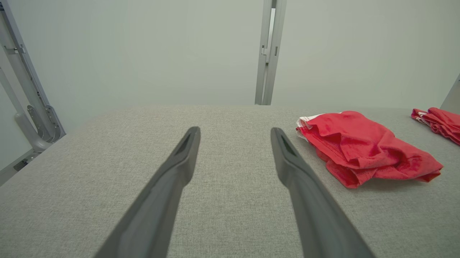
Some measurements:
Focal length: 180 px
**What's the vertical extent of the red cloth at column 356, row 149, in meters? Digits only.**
0.058

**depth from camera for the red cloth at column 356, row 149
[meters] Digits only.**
0.258

